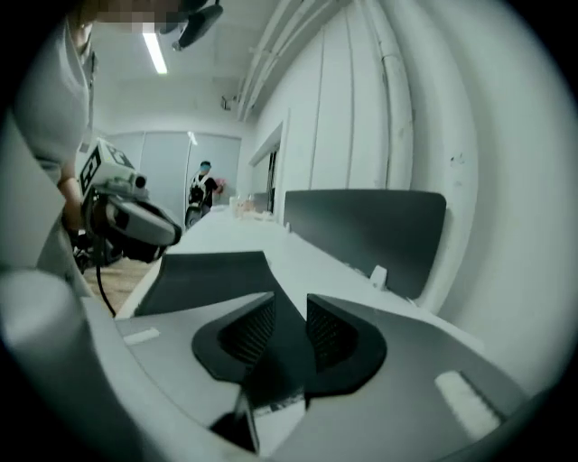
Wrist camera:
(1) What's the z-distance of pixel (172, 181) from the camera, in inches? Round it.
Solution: Roughly 98 in
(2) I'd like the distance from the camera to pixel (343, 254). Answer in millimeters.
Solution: Roughly 440 mm
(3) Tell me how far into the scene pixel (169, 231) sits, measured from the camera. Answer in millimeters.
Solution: Roughly 125 mm
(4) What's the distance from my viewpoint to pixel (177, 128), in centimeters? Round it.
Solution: Roughly 217 cm
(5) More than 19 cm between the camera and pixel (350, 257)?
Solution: Yes
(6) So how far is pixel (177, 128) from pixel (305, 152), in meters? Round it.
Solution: Roughly 3.46 m
